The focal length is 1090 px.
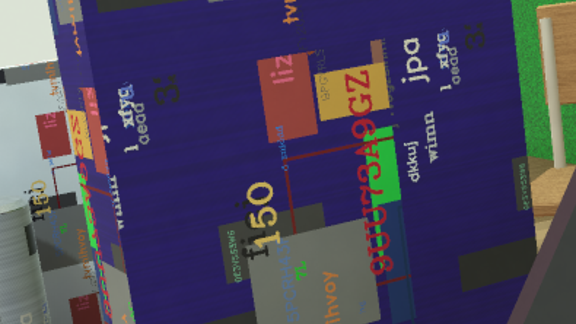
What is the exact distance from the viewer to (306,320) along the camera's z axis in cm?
46.1

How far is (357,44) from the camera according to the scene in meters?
0.462

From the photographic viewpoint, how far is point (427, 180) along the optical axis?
1.579ft

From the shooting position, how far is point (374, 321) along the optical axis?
1.557 feet

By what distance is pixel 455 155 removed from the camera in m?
0.486

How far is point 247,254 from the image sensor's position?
447 mm

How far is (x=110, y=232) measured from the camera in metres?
0.436

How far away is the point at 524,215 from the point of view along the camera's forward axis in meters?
0.505
